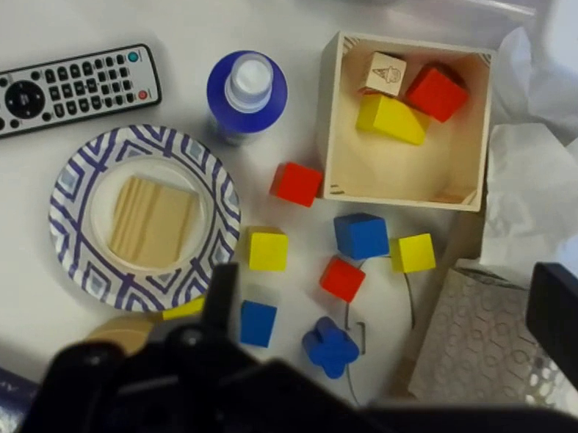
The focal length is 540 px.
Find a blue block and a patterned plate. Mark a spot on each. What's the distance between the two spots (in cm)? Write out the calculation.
Blue block: pixel (363, 237), depth: about 44.1 cm
Patterned plate: pixel (217, 201), depth: about 45.0 cm
Offset in the image plane: about 12.4 cm
Depth offset = 45.0 - 44.1 = 0.9 cm
Straight-line distance = sqrt(offset in the image plane^2 + depth offset^2) = sqrt(12.4^2 + 0.9^2) = 12.4 cm
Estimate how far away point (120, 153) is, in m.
0.437
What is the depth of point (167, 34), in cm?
45.4
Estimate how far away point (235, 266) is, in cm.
14.9
